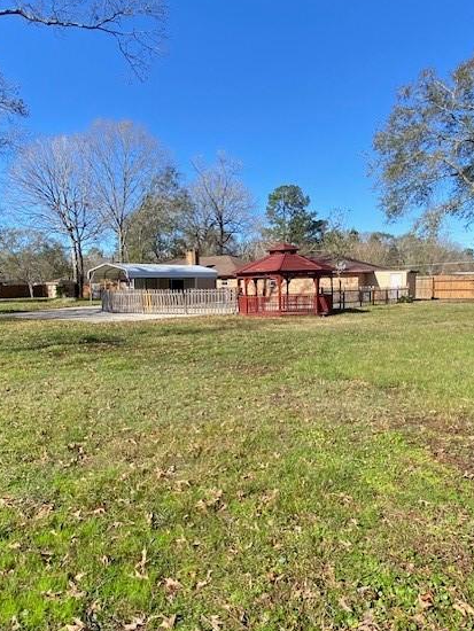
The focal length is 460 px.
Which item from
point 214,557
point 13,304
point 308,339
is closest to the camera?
point 214,557

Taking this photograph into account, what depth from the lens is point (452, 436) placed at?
16.0 ft

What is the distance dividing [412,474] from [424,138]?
27064 mm

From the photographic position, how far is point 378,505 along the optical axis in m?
3.43

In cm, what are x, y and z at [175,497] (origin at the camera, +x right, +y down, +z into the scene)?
(-50, 146, 359)

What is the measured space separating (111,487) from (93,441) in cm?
117

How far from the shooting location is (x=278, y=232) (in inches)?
2192

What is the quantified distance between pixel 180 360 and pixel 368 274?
104 ft

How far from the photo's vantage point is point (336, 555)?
9.25ft

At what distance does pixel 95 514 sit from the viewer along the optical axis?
333 cm

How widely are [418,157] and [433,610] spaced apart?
1104 inches

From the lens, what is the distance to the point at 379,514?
130 inches

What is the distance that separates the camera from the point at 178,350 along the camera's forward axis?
11.0m

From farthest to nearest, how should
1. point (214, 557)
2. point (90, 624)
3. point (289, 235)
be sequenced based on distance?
point (289, 235) → point (214, 557) → point (90, 624)

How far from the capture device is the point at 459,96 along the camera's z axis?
1026 inches

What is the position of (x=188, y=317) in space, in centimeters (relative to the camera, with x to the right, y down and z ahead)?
(-236, 9, 2221)

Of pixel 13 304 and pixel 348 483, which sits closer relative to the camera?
pixel 348 483

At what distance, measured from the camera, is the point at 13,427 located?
17.1 feet

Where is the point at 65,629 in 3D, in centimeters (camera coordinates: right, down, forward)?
(-86, 158, 221)

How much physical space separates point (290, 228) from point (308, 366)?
1915 inches

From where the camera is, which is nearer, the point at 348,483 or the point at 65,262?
the point at 348,483

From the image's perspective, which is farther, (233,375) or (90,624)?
(233,375)

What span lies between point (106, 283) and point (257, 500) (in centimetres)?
3869
